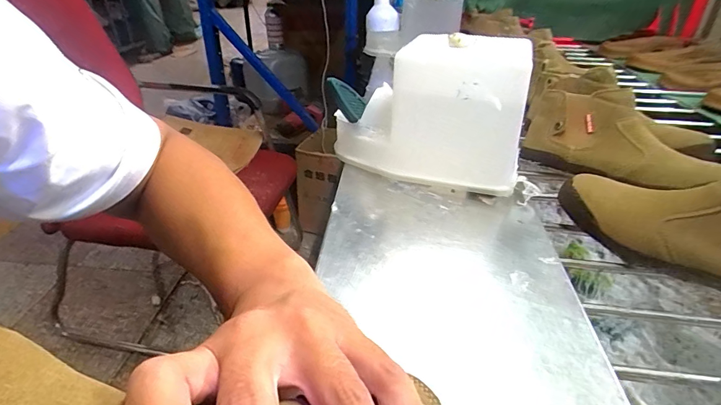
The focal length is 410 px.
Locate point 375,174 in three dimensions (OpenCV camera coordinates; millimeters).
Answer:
(21, -38, 551)

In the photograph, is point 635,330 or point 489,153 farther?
point 635,330

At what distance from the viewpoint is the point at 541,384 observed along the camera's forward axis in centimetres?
29.0

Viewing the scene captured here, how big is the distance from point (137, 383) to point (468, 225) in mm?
379

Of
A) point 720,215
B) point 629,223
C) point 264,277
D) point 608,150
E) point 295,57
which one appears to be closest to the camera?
point 264,277

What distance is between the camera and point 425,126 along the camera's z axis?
0.499m

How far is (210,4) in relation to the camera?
1551 millimetres

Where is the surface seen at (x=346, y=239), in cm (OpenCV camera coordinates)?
(-1.5, 4.0, 43.1)

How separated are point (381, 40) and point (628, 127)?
2.465ft

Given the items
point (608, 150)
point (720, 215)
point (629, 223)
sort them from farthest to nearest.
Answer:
point (608, 150), point (629, 223), point (720, 215)

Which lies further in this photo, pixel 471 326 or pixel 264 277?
pixel 471 326

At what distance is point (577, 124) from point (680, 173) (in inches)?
5.73

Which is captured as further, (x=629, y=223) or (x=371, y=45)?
(x=371, y=45)

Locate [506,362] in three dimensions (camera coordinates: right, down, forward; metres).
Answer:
(0.110, 0.121, 0.308)

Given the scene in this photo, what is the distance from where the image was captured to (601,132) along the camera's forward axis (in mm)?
568

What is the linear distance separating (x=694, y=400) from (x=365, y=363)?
1.776 ft

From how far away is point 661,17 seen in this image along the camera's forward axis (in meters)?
1.498

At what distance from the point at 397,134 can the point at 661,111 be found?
2.535 ft

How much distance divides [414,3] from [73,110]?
37.43 inches

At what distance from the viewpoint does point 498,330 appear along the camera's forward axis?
330mm

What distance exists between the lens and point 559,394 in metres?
0.284

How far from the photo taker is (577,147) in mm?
597

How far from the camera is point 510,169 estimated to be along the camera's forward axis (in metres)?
0.475
